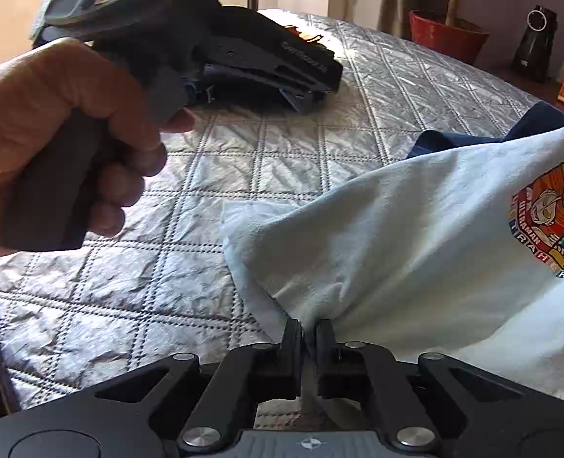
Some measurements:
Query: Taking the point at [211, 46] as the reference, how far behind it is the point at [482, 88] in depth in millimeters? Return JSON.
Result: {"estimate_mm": 234}
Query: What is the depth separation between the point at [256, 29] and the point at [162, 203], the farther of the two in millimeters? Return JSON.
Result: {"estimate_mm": 89}
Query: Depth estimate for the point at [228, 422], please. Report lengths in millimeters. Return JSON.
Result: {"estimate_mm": 60}
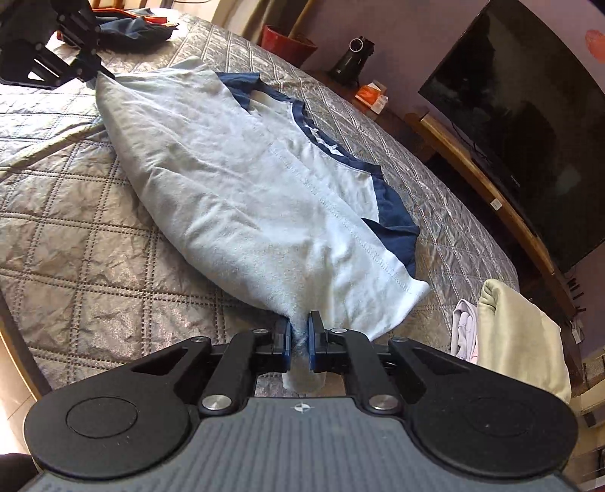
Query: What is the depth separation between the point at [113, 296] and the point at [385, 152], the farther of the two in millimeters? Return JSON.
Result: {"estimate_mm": 333}
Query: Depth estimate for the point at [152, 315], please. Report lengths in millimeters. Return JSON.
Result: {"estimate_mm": 165}
